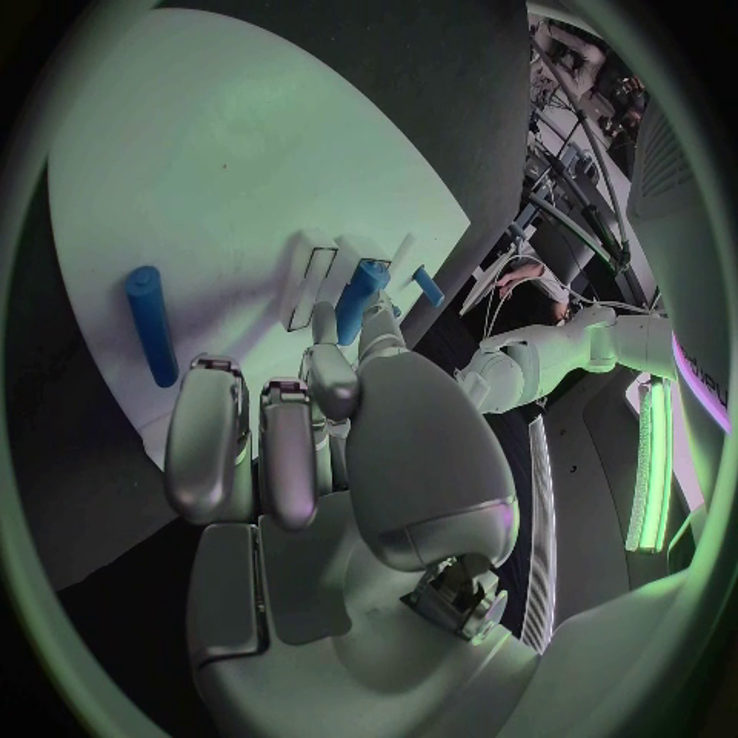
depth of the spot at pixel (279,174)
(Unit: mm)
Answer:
69 mm
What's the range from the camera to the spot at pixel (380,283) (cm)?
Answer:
13.2 cm
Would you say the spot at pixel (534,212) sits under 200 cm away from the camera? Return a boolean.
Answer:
true
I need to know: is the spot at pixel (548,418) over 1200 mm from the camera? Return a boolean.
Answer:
true
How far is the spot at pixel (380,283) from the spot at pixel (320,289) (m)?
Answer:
0.039 m
